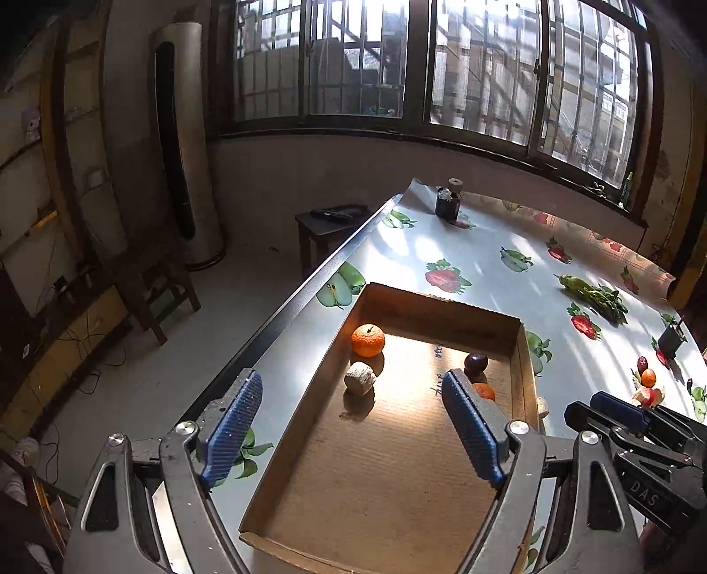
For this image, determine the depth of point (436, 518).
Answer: 15.8 cm
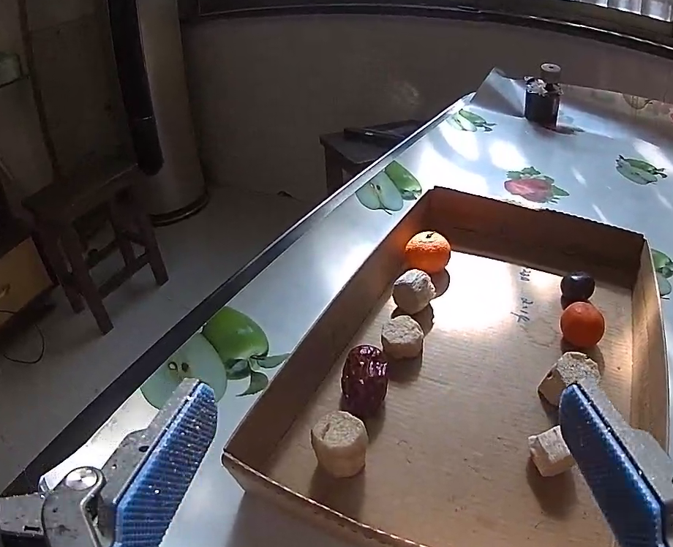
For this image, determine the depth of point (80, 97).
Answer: 154.4 cm
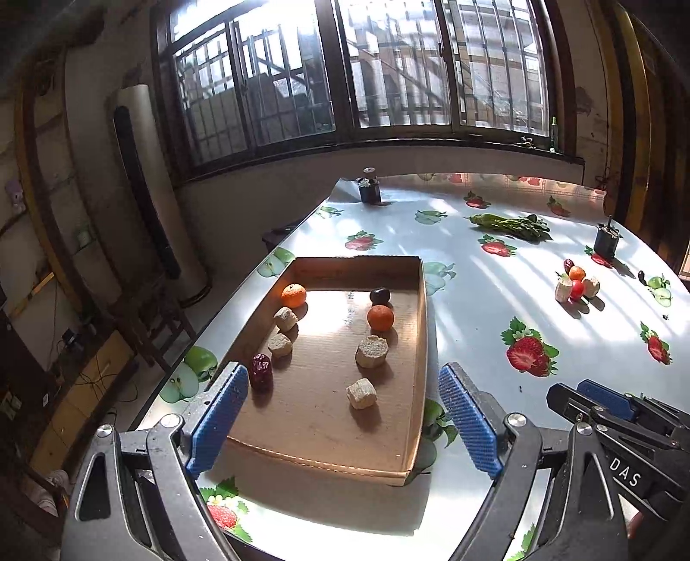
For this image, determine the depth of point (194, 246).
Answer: 192.8 cm
